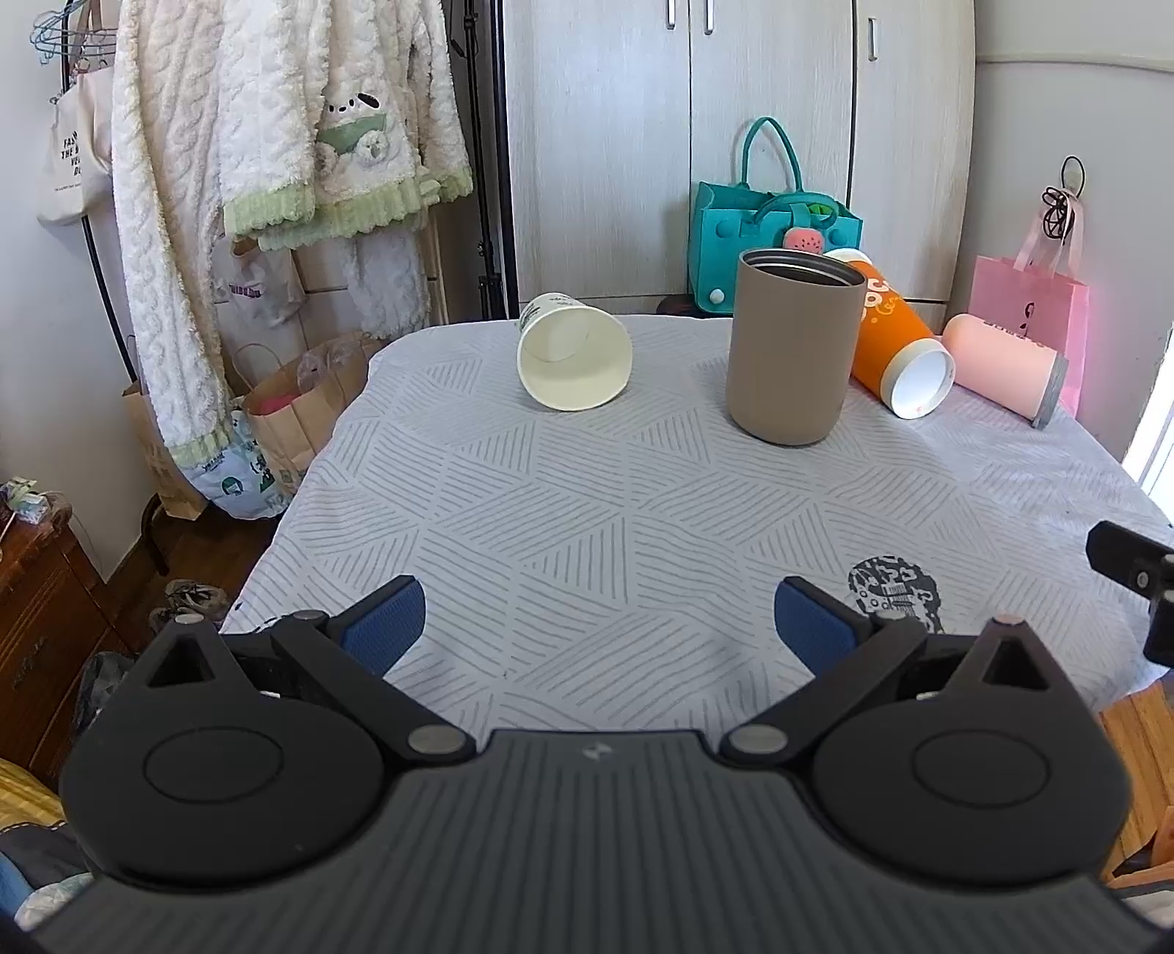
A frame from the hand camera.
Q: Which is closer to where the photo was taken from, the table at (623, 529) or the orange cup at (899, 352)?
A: table
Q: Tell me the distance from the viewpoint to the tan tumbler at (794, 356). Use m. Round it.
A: 0.28
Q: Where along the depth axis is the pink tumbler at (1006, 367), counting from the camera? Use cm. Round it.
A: 34
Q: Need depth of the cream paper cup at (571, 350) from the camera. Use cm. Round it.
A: 34
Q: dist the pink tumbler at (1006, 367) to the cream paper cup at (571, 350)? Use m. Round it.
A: 0.34
